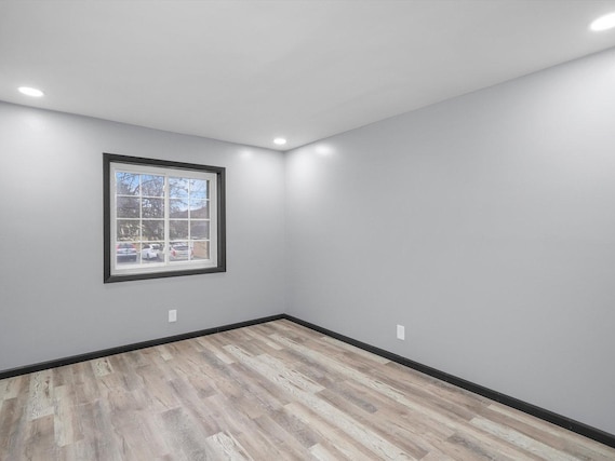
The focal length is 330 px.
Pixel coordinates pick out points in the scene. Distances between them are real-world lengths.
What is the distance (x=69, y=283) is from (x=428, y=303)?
3375mm

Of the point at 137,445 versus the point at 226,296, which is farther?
the point at 226,296

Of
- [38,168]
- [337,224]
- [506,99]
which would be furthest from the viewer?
[337,224]

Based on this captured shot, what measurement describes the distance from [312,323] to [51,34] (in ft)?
12.1

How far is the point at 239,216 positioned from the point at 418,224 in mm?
2318

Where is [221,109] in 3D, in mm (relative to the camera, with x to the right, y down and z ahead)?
(-801, -1126, 3118)

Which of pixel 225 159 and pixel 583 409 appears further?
pixel 225 159

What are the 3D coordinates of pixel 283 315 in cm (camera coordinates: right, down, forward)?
(-34, 122, 480)

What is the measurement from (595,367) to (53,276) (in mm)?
4321

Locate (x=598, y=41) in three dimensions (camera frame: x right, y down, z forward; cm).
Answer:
(171, -111, 196)

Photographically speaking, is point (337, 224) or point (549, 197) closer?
point (549, 197)

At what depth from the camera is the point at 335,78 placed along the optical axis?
2479 millimetres

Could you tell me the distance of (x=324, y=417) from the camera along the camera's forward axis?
2343mm

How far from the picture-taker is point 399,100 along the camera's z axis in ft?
9.50

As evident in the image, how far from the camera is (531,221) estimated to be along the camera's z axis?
7.80 ft

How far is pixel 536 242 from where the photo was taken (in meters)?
2.35

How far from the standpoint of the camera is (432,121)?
2.96 metres

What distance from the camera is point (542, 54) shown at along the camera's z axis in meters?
2.10

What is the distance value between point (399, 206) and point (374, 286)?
884 mm

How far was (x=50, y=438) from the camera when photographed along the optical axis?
2.11 metres

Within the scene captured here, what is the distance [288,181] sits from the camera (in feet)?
15.6

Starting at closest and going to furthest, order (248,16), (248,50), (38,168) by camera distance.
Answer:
(248,16)
(248,50)
(38,168)

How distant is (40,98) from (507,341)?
4.24 meters
